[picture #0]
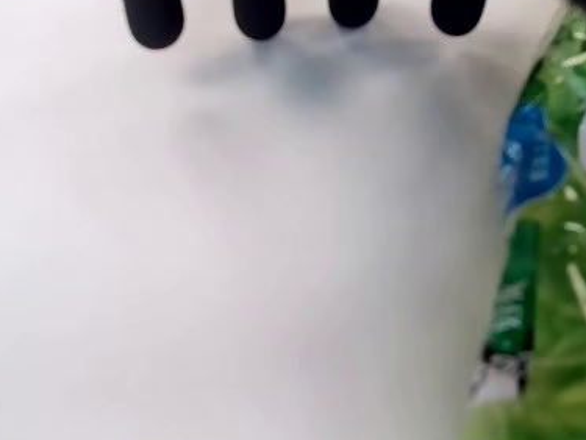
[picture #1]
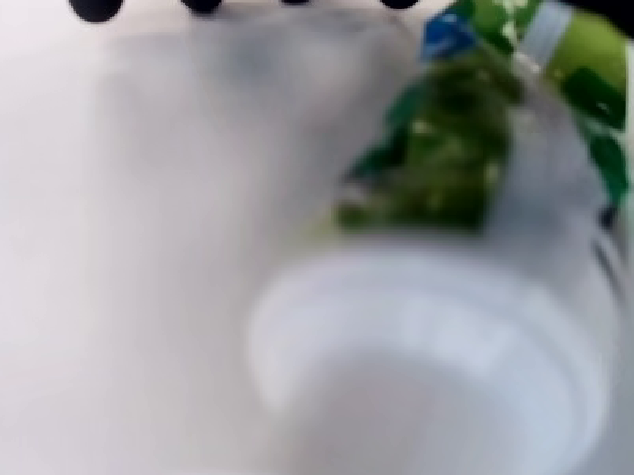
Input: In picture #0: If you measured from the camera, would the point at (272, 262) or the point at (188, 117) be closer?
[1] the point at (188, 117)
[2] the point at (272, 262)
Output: [2]
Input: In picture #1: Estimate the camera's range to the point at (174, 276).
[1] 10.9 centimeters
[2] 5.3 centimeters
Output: [1]
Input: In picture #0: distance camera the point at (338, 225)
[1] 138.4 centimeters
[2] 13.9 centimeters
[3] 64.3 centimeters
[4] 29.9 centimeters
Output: [2]
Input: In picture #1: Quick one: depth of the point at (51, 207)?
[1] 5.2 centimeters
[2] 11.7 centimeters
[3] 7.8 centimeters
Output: [2]
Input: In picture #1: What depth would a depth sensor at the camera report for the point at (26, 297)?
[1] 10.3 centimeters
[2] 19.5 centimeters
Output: [1]
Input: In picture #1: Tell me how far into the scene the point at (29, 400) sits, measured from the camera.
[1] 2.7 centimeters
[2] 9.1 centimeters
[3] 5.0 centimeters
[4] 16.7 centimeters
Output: [2]
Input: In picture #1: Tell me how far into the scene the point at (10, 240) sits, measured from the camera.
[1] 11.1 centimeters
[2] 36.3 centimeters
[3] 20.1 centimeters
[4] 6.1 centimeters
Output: [1]
